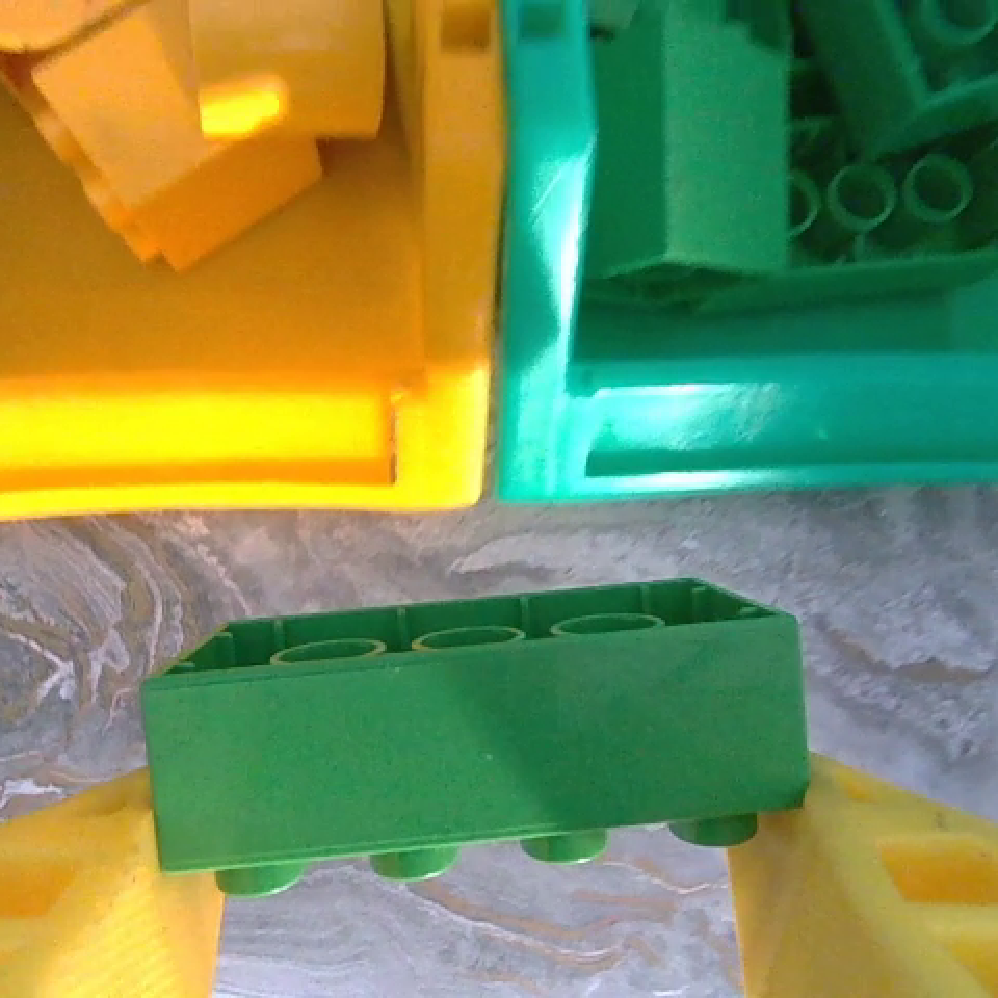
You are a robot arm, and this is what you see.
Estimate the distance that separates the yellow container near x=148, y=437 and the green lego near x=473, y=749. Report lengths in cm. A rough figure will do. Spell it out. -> eight centimetres
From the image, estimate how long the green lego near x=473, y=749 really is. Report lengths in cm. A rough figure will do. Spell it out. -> six centimetres
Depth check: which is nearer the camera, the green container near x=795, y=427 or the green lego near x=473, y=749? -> the green lego
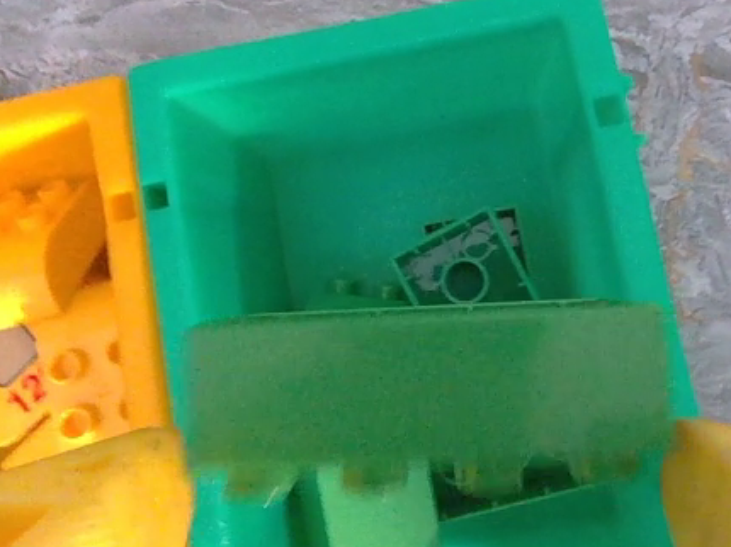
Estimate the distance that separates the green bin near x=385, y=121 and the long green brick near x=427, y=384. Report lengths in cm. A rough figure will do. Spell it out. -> fourteen centimetres
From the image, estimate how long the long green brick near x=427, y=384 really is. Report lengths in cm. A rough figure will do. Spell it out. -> six centimetres
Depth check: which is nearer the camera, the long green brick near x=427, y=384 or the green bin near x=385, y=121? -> the long green brick
